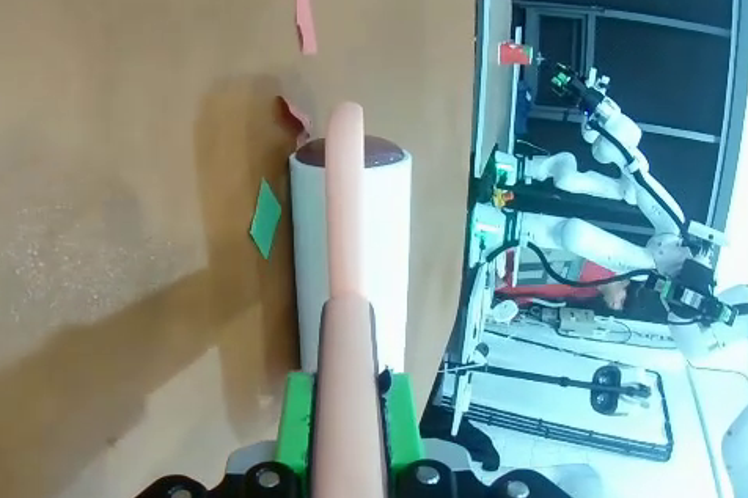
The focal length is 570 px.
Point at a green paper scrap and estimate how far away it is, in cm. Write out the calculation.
Position in the image: (267, 217)
Edges: (258, 252), (273, 189)
Size in pixels = sqrt((273 - 258)**2 + (252 - 189)**2) = 65 px
Physical size ~ 2.3 cm
Distance from the camera = focal length * physical size / size in pixels = 570 * 2.3 / 65 = 20.2 cm
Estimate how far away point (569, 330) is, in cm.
466.9
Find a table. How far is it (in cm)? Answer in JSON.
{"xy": [47, 184], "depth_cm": 10.0}
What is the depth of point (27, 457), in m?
0.099
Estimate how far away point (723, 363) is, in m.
4.059
